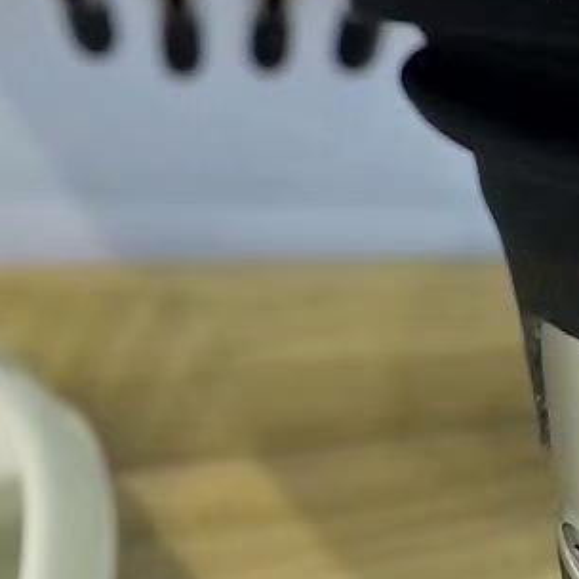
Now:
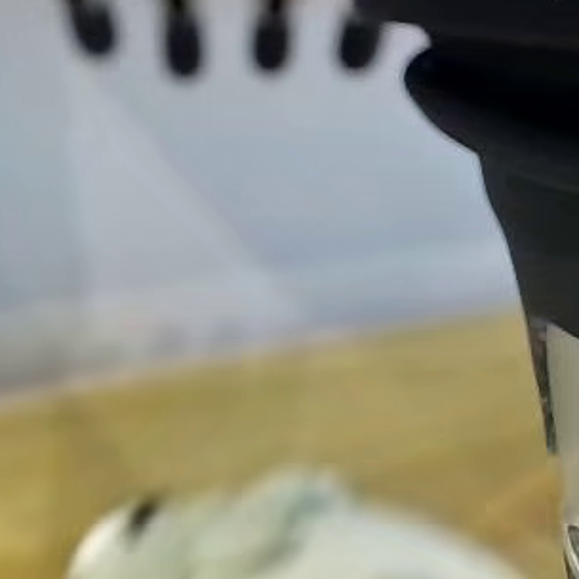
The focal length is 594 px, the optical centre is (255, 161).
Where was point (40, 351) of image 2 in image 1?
out of view
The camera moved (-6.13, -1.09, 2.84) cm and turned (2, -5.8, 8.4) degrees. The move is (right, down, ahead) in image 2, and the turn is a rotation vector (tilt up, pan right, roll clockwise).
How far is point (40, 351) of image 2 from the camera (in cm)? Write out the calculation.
Same point in image 1: out of view, so can't triangulate
Depth: about 29.8 cm
